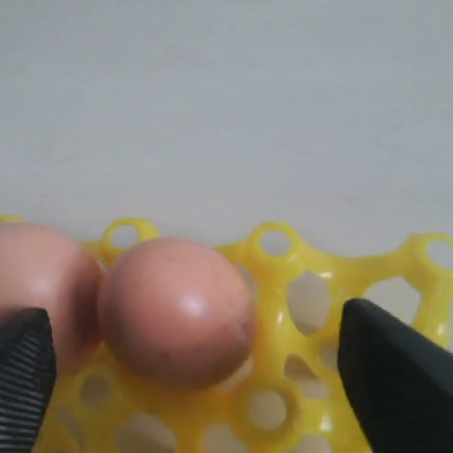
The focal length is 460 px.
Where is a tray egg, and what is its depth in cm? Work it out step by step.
Location: (172, 306)
Opposite edges: (100, 291), (253, 334)
Apparent size = √((253 − 100)² + (334 − 291)²) = 159 px
True size ≈ 4.4 cm
Depth = focal length × true size / apparent size = 460 × 4.4 / 159 = 12.7 cm
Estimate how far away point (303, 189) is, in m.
0.203
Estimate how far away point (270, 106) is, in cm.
22.2
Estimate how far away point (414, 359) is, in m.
0.087
